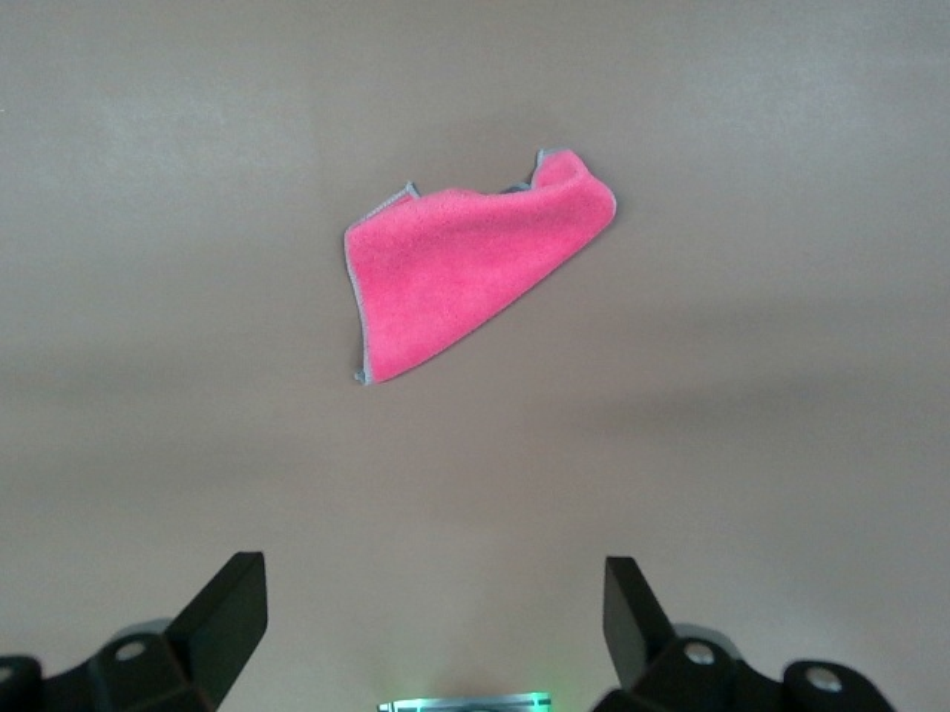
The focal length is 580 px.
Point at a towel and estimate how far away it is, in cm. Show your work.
Pixel: (440, 260)
Edges: (359, 315), (578, 159)
Span in pixels = sqrt((578 - 359)**2 + (315 - 159)**2) = 269 px
Physical span ~ 23.6 cm
Depth = focal length * physical span / span in pixels = 580 * 23.6 / 269 = 50.9 cm
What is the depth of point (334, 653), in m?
0.620
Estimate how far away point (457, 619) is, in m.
0.610
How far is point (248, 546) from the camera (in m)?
0.587
